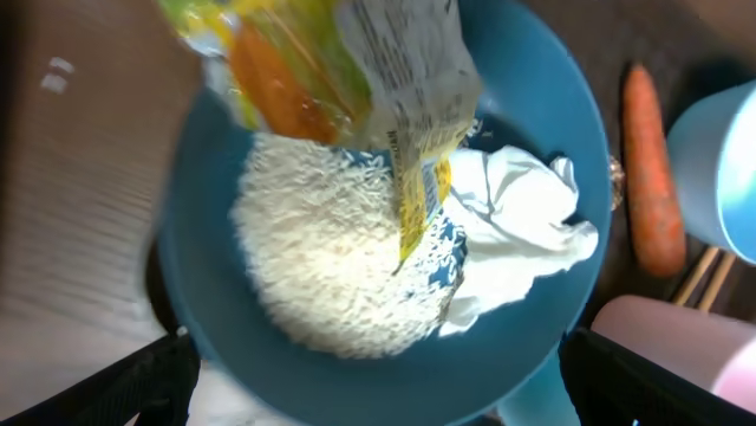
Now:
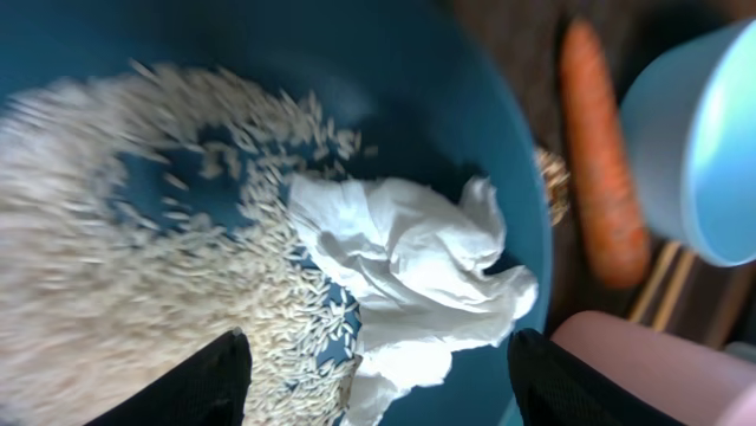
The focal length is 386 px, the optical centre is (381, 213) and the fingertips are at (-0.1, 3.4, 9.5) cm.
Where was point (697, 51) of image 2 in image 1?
[726, 98]
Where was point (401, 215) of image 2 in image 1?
[511, 171]
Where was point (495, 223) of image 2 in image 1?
[573, 185]
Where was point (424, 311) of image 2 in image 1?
[514, 247]
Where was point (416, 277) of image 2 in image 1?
[514, 220]
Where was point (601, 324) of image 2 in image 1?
[645, 301]
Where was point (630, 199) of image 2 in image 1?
[672, 200]
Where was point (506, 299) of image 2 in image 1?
[575, 240]
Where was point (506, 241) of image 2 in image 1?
[578, 205]
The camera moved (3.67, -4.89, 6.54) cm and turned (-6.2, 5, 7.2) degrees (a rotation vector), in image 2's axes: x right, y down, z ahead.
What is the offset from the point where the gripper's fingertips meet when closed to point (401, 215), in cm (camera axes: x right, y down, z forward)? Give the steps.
Same point in image 1: (511, 171)
Lens distortion: small
With the camera's turn undone = (511, 171) rotated by (6.2, -5, -7.2) degrees = (468, 116)
Disparity in y = 116 - 215 = -99 px
Pixels from centre = 116 - 213 = -97 px
Depth = (focal length · move down - pixels from centre · move ahead) / disparity = (386 · (-4.89) - (-97) · 6.54) / (-99) = (-1887.54 - (-634.38)) / (-99) = -1253.16 / (-99) = 12.7 cm
Right of the camera = (x - centre x) · depth / focal length = (401 - 381) · 12.7 / 386 = 0.7 cm
Down from the camera = (y - centre y) · depth / focal length = (215 - 213) · 12.7 / 386 = 0.1 cm
Offset = (right, down, depth) - fingertips = (0.7, 0.1, 12.7) - (-0.1, 3.4, 9.5) = (0.8, -3.3, 3.2) cm
Between the fingers? no
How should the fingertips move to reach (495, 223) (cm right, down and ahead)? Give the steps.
Same point in image 1: (573, 185)
Lens distortion: small
With the camera's turn undone = (573, 185) rotated by (6.2, -5, -7.2) degrees = (528, 123)
Disparity in y = 123 - 223 = -100 px
Pixels from centre = 123 - 213 = -90 px
Depth = (focal length · move down - pixels from centre · move ahead) / disparity = (386 · (-4.89) - (-90) · 6.54) / (-100) = (-1887.54 - (-588.6)) / (-100) = -1298.94 / (-100) = 13.0 cm
Right of the camera = (x - centre x) · depth / focal length = (495 - 381) · 13.0 / 386 = 3.8 cm
Down from the camera = (y - centre y) · depth / focal length = (223 - 213) · 13.0 / 386 = 0.3 cm
Offset = (right, down, depth) - fingertips = (3.8, 0.3, 13.0) - (-0.1, 3.4, 9.5) = (3.9, -3.1, 3.5) cm
Between the fingers? no
